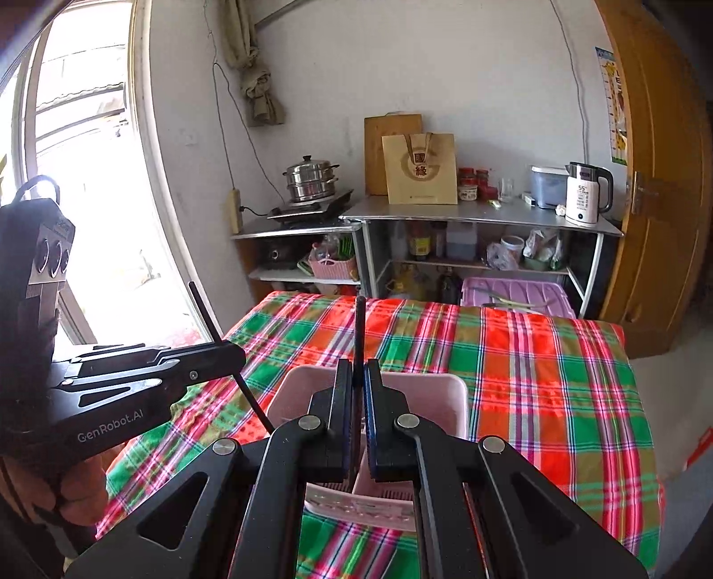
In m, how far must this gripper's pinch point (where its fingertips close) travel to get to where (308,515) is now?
0.220

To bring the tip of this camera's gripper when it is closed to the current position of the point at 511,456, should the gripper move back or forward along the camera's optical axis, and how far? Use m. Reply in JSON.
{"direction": "back", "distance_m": 0.072}

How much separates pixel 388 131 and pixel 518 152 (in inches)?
26.68

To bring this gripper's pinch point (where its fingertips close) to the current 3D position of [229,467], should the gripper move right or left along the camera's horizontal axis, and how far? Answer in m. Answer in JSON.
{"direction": "left", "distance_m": 0.034}

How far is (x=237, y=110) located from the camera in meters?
1.161

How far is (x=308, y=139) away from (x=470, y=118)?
0.919 meters

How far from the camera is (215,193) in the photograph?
1.191 m

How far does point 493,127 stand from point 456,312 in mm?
1152

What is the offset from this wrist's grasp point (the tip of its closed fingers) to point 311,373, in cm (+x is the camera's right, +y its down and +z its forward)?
(-3.8, 2.9, 10.3)

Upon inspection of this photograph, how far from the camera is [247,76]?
3.647 feet

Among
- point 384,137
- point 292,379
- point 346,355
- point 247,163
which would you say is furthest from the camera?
point 247,163

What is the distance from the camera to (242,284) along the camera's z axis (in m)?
1.464

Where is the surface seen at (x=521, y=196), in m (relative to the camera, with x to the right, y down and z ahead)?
(0.849, -0.520, 1.139)

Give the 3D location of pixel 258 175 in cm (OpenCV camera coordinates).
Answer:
(-56.4, -72.0, 142.2)

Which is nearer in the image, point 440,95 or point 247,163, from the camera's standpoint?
point 440,95

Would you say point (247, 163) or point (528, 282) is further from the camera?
point (247, 163)

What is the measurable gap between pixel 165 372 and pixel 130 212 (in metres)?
3.802

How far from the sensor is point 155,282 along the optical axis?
294.9cm

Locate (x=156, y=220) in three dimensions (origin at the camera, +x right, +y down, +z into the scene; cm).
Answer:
(-94.9, -37.4, 102.4)

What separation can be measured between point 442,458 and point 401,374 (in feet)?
0.501

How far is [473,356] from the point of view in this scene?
386 millimetres

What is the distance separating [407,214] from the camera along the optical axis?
1.024 meters

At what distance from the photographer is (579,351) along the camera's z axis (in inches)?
13.00

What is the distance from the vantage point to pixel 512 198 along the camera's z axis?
112.9 cm

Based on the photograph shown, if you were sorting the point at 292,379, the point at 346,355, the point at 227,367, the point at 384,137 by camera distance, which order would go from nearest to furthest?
the point at 227,367
the point at 292,379
the point at 346,355
the point at 384,137

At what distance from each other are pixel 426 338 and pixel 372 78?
4.608 ft
